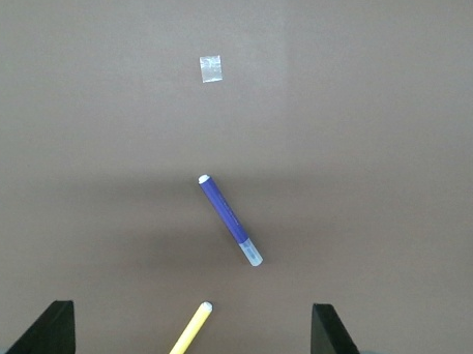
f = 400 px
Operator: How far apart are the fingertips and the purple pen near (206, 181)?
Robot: About 33.1 cm.
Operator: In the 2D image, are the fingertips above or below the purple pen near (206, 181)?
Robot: Below.
